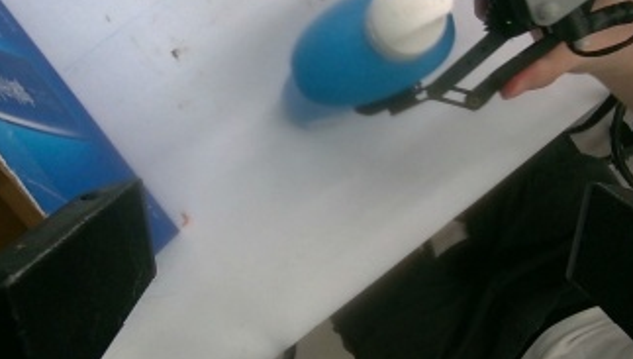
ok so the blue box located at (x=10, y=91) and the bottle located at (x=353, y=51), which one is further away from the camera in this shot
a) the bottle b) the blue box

b) the blue box

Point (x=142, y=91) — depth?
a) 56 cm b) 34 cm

b) 34 cm

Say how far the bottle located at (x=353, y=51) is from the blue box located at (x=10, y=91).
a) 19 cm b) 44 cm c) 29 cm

a) 19 cm

